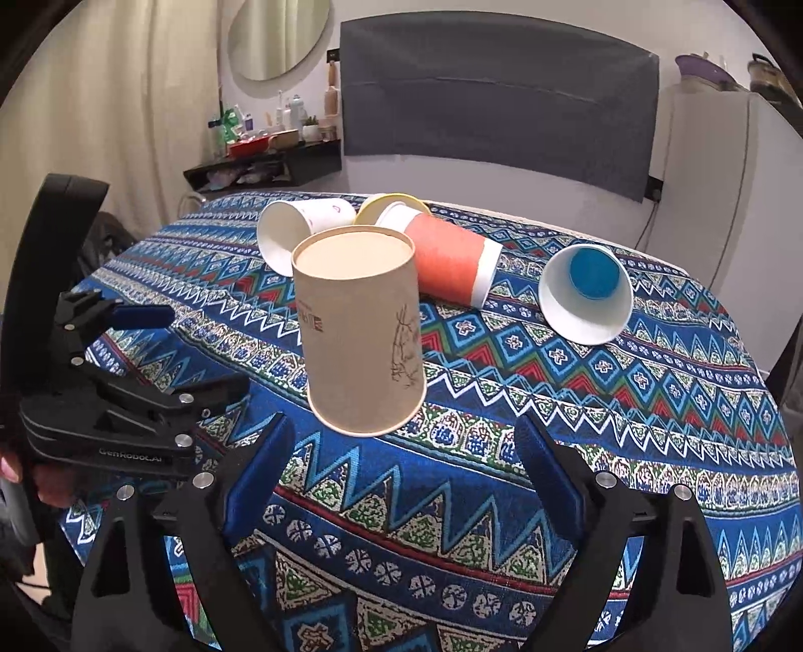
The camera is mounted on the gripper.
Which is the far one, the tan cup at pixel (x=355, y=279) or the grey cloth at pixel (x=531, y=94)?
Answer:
the grey cloth
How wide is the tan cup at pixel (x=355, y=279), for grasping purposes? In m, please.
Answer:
approx. 0.051 metres
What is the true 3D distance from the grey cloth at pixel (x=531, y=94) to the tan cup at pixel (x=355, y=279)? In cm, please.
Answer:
approx. 107.7 centimetres
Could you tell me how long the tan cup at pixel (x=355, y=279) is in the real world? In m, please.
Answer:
approx. 0.105 metres
